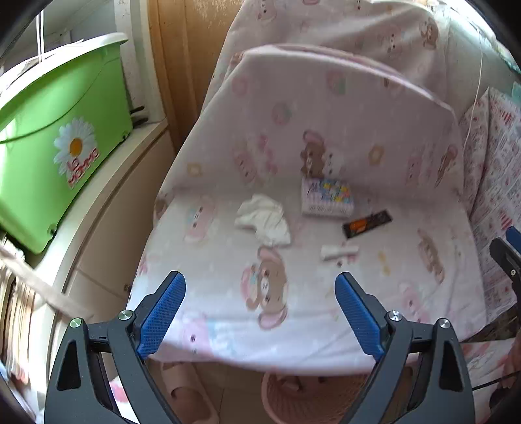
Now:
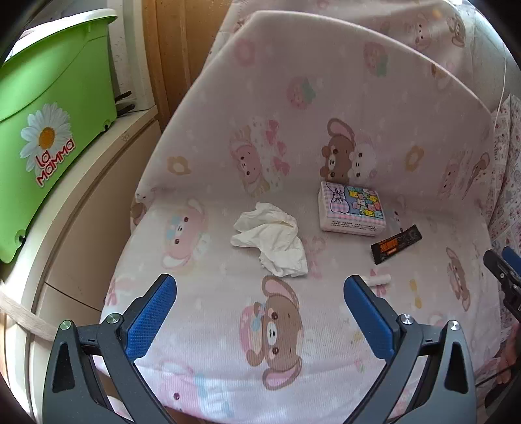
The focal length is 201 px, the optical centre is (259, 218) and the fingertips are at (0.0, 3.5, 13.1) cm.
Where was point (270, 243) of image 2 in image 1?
[263, 223]
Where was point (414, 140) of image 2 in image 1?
[374, 141]
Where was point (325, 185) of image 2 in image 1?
[304, 180]
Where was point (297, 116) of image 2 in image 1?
[279, 131]
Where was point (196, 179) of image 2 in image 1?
[208, 179]
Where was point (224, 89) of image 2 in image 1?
[226, 115]
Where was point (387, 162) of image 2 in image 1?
[353, 160]
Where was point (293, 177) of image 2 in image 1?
[280, 175]
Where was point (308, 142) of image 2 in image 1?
[289, 149]
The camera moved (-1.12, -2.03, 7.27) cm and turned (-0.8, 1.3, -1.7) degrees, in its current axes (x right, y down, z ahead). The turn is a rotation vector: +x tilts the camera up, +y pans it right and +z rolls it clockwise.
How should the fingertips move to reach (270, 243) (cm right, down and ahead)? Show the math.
Same point in image 1: (263, 223)
Lens distortion: small
Corrected for the turn = (263, 223) rotated by (0.8, -1.3, 1.7) degrees = (258, 220)
Shift in y = 220 - 243 = -23 px
Pixels from centre = 220 - 218 = 2 px
Depth = (focal length * move down - pixels from centre * move ahead) / shift = (201 * (-2.03) - 2 * 7.27) / (-23) = (-408.03 - 14.54) / (-23) = -422.57 / (-23) = 18.4 cm
Right of the camera: about 1.1 cm
Down from the camera: about 2.4 cm
Offset = (right, down, depth) - fingertips = (1.1, 2.4, 18.4) - (0.0, 3.5, 13.1) = (1.1, -1.1, 5.3) cm
Would closing now pinch that exact spot? no
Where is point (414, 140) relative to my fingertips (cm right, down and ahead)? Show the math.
Same point in image 1: (374, 141)
Lens distortion: too large to triangulate
Estimated depth: about 15.3 cm
Right of the camera: about 16.5 cm
Down from the camera: about -8.2 cm
Offset = (right, down, depth) - fingertips = (16.5, -8.2, 15.3) - (0.0, 3.5, 13.1) = (16.5, -11.7, 2.2) cm
Would closing now pinch that exact spot? no
